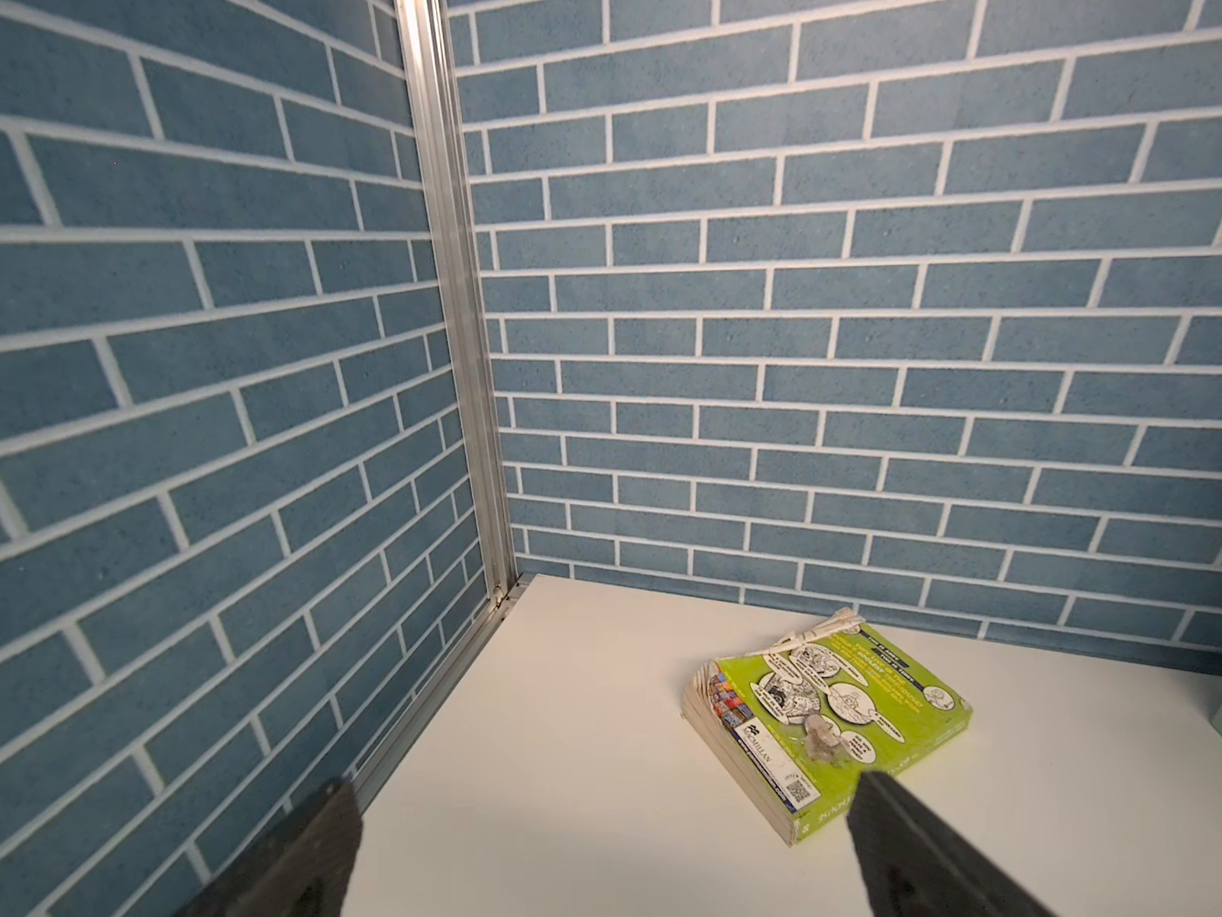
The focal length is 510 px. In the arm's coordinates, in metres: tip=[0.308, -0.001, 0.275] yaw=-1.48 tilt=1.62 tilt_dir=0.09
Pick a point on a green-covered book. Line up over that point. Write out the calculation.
Green-covered book: at (832, 727)
Going straight down, the gripper lands: below the picture
Gap right in the picture ≈ 0.171 m
Gap up in the picture ≈ 0.218 m
Picture right, in the arm's axes = (cos(yaw), sin(yaw)) = (cos(-1.48), sin(-1.48)) = (0.091, -0.996)
Picture up, in the arm's axes = (-sin(yaw), cos(yaw)) = (0.996, 0.091)
Move = gap right · picture right + gap up · picture up = 0.171 · (0.091, -0.996) + 0.218 · (0.996, 0.091) = (0.233, -0.150) m
Target = tip + move = (0.308, -0.001) + (0.233, -0.150) = (0.541, -0.151) m
Distance to move = √(0.233² + (-0.150)²) = 0.277 m
Lined up before moving (within 0.02 m)? 0.277 ≥ 0.02, so no
